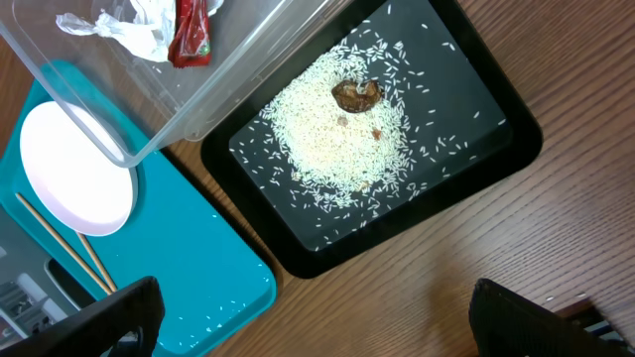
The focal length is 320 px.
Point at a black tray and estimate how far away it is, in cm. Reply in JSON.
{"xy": [314, 239], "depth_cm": 37.6}
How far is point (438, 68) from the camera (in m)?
0.28
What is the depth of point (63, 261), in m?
0.51
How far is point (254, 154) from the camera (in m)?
0.36
